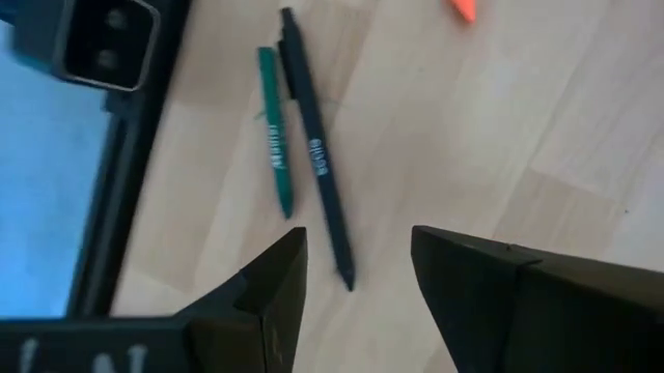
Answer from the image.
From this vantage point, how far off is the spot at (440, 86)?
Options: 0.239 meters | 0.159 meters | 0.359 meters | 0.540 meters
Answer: 0.159 meters
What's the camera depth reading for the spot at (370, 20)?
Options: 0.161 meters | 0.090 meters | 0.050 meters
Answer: 0.161 meters
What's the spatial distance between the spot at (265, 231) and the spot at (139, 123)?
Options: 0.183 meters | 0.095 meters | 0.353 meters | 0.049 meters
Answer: 0.095 meters
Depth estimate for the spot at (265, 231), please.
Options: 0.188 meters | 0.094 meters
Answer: 0.188 meters
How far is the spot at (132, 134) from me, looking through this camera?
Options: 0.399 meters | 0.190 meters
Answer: 0.190 meters
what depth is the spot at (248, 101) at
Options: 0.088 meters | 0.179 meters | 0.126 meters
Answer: 0.179 meters
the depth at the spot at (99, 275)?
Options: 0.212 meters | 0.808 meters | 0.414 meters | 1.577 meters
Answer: 0.212 meters
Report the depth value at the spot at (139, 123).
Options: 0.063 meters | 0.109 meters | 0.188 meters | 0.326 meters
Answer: 0.188 meters
